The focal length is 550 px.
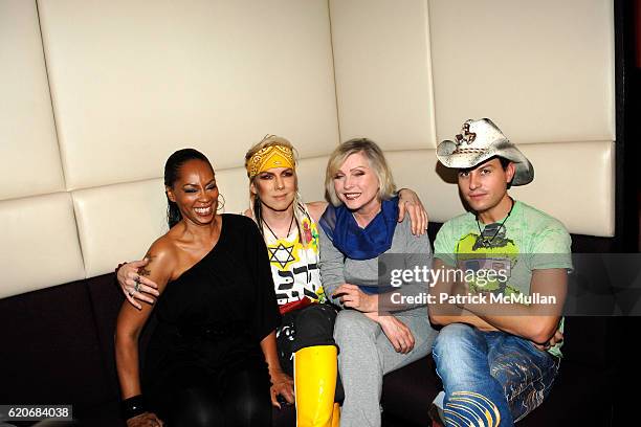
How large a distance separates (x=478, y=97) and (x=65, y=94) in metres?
1.90

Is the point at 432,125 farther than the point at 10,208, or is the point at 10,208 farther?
the point at 432,125

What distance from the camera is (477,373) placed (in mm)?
1943

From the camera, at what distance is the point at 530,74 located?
7.83 ft

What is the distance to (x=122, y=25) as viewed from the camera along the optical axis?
2.55 metres

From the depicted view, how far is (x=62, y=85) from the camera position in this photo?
2.42m

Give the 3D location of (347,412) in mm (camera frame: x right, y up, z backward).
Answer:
(106, -791, -2162)

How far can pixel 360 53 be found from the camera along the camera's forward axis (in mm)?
3195

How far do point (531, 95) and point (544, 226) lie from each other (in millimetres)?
629

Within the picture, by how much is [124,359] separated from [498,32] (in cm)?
214

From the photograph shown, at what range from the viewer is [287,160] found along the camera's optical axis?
2.57 metres

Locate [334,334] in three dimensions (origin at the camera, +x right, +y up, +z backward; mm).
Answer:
(60, -512, -2311)

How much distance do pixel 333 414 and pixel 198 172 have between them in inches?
44.6

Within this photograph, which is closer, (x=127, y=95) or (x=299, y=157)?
(x=127, y=95)

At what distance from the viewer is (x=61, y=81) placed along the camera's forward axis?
2420 millimetres

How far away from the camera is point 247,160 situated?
268 cm

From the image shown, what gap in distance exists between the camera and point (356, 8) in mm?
3170

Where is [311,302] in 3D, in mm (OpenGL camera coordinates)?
(-42, -422, -2568)

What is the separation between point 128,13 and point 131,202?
0.89 m

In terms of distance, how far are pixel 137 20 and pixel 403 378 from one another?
205cm
